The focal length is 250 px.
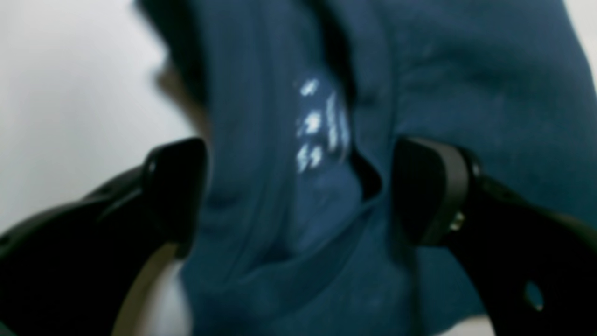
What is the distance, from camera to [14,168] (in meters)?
0.091

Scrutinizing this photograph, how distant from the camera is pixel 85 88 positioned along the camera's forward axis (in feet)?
0.323

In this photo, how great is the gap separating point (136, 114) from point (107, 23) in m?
0.038

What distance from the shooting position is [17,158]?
0.091 metres

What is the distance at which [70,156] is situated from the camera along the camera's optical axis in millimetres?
97

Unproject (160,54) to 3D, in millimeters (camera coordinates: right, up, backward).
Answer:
(-57, 46, -100)

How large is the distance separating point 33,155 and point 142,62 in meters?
0.053

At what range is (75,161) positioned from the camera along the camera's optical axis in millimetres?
97

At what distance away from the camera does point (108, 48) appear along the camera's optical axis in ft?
0.332

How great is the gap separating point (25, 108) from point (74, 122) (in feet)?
0.053

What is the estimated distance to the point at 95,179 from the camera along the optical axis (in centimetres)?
9.9

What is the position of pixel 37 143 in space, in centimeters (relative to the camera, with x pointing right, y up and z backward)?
(-10.0, 1.0, -9.3)

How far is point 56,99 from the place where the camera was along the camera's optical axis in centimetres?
9.5

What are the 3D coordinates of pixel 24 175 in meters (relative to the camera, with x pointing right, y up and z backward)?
(-0.104, -0.002, -0.092)

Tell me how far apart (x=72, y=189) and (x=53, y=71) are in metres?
0.046

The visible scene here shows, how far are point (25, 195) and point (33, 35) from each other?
0.060 metres

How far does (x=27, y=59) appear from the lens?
93mm
